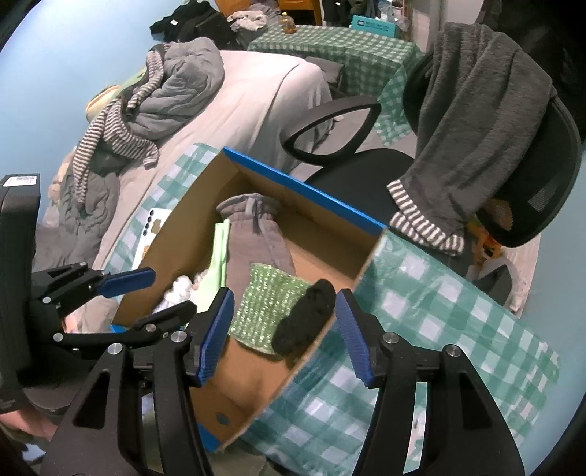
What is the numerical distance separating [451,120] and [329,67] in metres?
1.077

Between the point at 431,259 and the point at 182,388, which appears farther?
the point at 431,259

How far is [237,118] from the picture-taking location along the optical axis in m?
0.811

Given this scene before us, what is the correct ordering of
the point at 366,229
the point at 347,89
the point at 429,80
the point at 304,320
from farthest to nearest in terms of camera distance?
the point at 347,89 → the point at 429,80 → the point at 304,320 → the point at 366,229

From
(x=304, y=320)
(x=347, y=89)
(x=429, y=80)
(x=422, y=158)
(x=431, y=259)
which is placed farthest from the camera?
(x=347, y=89)

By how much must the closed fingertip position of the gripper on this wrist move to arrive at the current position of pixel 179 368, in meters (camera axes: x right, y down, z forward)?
(-0.037, 0.009, -0.067)

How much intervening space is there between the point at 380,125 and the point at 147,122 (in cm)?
127.8

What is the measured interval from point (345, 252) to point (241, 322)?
0.544ft

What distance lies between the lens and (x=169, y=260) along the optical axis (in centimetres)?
29.5

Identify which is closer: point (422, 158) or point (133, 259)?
point (133, 259)

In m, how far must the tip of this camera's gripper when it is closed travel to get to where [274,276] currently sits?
0.146

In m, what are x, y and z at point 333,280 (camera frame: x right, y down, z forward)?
(0.066, 0.058, 0.295)

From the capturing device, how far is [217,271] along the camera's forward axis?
28.1 cm

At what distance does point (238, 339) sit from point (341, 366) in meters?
0.141

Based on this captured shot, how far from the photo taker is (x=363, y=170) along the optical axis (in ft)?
1.905

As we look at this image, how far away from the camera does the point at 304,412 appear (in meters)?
0.246

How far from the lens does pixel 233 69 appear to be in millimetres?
968

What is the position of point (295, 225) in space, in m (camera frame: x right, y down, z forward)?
(0.017, -0.018, 0.332)

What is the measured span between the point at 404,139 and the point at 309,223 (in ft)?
3.850

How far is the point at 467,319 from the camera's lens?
0.745 ft

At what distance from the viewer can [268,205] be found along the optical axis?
301mm

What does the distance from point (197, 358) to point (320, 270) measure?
0.813ft

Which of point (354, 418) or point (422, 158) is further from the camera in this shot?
point (422, 158)

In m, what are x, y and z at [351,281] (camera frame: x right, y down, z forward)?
(0.090, 0.058, 0.288)

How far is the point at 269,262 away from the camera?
0.957 ft

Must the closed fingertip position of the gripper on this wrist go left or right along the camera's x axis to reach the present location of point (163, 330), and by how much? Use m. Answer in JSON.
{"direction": "left", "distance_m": 0.078}

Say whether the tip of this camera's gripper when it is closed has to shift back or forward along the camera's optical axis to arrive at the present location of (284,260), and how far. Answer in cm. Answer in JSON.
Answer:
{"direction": "forward", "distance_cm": 16.4}
